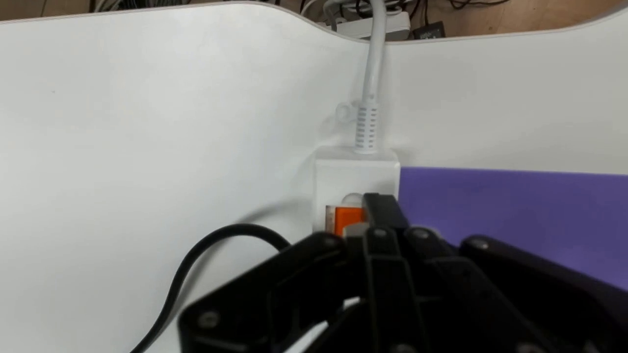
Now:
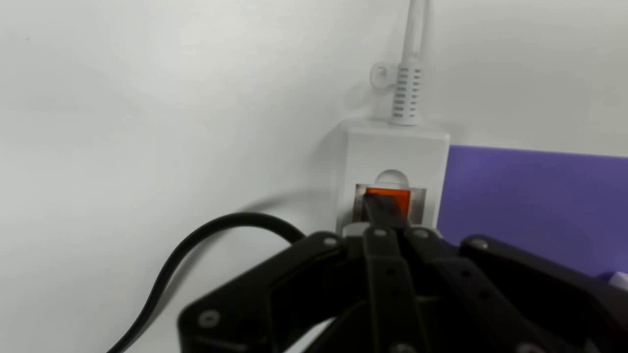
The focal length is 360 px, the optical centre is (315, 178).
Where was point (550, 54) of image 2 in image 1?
[484, 90]
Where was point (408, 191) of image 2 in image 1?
hidden
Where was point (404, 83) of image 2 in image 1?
[363, 120]
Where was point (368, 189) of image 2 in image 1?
[337, 208]
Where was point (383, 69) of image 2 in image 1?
[346, 108]
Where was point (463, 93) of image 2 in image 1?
[415, 123]
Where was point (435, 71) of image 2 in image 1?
[392, 106]
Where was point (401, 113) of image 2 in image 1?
[362, 145]
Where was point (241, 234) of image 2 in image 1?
[237, 242]
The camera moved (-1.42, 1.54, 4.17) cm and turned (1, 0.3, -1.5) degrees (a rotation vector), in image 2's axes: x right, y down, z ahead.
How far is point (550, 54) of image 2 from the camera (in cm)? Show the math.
Match in image 1: (484, 90)
Lens distortion: small
Without the rotation = (484, 90) rotated by (-1, -0.3, 1.5) degrees = (483, 101)
Shift in x = 483 - 550 = -67 px
Pixels from centre = 483 - 315 = 168 px
Depth = (focal length * move right - pixels from centre * move ahead) / shift = (360 * (-1.42) - 168 * 4.17) / (-67) = (-511.2 - 700.56) / (-67) = -1211.76 / (-67) = 18.1 cm
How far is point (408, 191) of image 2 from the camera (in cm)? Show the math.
Match in image 1: hidden, so can't triangulate
Depth by eye ~ 16.6 cm
